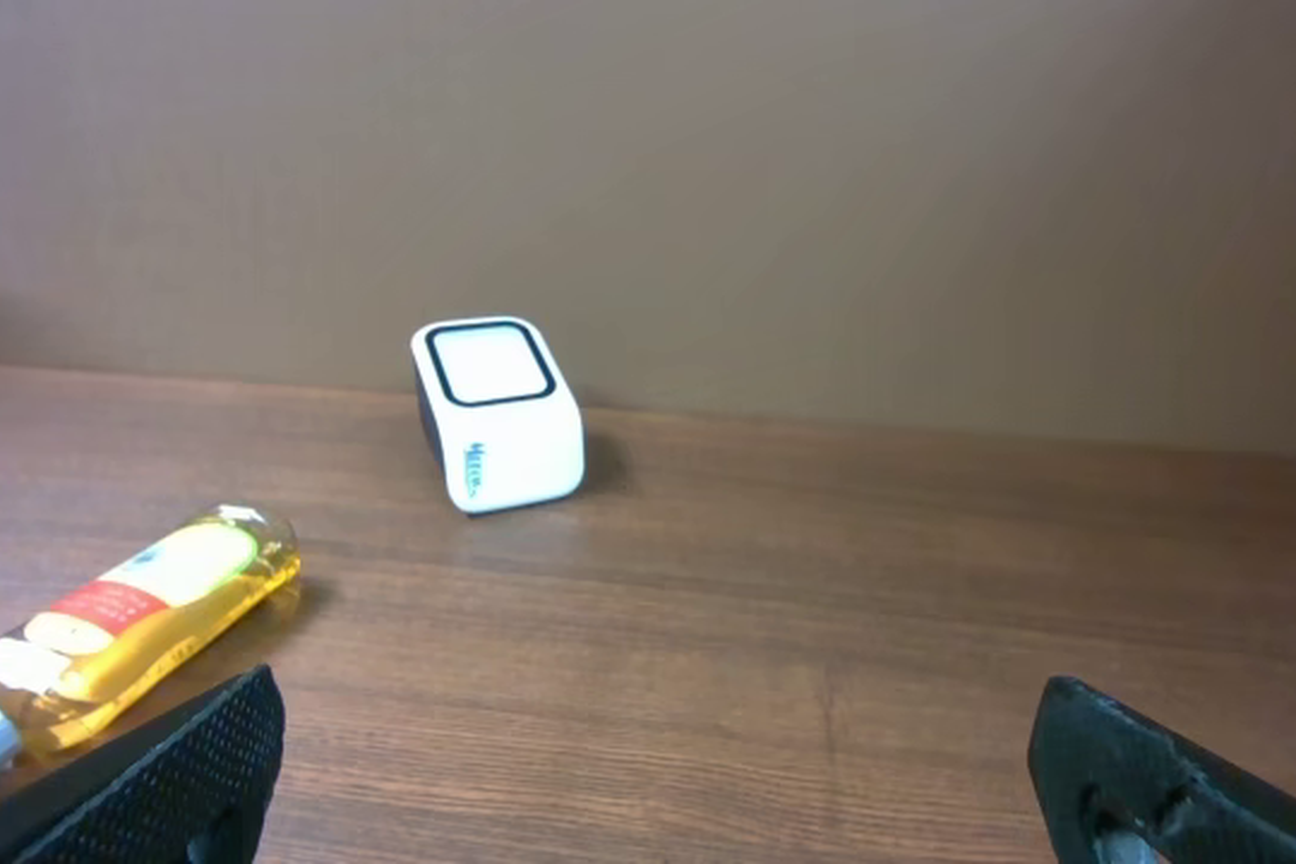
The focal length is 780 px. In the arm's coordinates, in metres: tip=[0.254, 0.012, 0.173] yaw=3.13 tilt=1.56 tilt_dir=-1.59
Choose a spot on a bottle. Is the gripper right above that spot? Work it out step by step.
Bottle: at (75, 663)
Spot straight below the gripper: below the picture
Gap right in the picture ≈ -0.218 m
Gap up in the picture ≈ 0.160 m
Picture right, in the arm's axes = (cos(yaw), sin(yaw)) = (cos(3.13), sin(3.13)) = (-1.000, 0.012)
Picture up, in the arm's axes = (-sin(yaw), cos(yaw)) = (-0.012, -1.000)
Move = gap right × picture right + gap up × picture up = -0.218 × (-1.000, 0.012) + 0.160 × (-0.012, -1.000) = (0.216, -0.163) m
Target = tip + move = (0.254, 0.012) + (0.216, -0.163) = (0.470, -0.151) m
Length of the move = √(0.216² + (-0.163)²) = 0.271 m
Lined up (within 0.02 m)? 0.271 ≥ 0.02, so no
